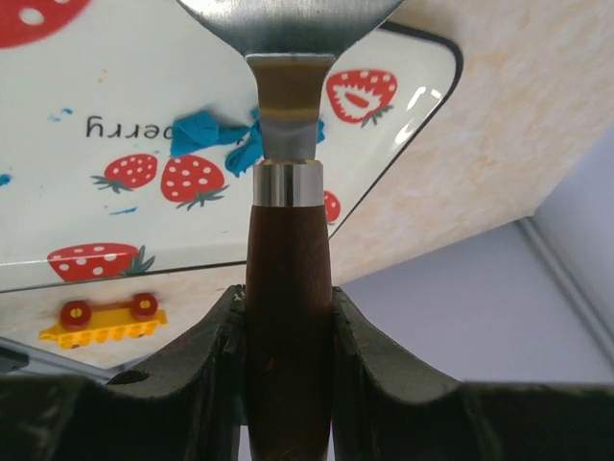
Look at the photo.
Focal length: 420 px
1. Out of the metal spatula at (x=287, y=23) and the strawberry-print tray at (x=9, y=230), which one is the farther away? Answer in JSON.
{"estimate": "strawberry-print tray"}
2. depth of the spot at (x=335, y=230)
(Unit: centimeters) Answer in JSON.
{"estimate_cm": 42.5}
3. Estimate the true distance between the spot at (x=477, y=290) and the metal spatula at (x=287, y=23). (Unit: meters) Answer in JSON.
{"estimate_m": 0.654}
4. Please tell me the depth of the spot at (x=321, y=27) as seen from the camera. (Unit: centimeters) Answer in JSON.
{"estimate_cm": 11.0}
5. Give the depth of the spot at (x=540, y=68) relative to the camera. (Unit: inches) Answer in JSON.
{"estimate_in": 13.2}
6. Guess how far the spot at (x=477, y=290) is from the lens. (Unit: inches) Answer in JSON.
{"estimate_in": 26.7}
